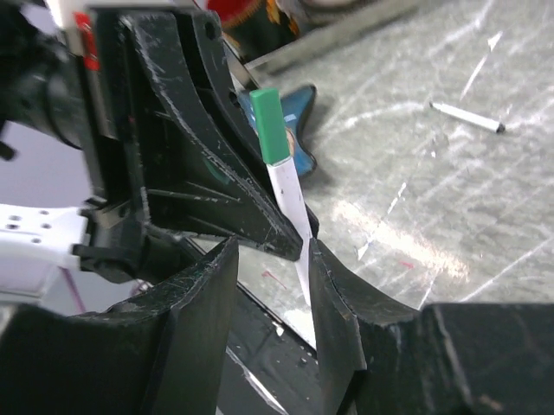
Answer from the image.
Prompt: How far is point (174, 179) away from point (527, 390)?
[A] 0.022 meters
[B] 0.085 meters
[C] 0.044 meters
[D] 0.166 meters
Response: [D]

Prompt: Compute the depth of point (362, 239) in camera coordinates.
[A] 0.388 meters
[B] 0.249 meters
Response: [A]

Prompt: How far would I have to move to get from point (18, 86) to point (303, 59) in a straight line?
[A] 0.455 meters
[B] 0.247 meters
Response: [A]

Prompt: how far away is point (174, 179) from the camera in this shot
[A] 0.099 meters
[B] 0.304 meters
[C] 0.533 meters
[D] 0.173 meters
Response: [D]

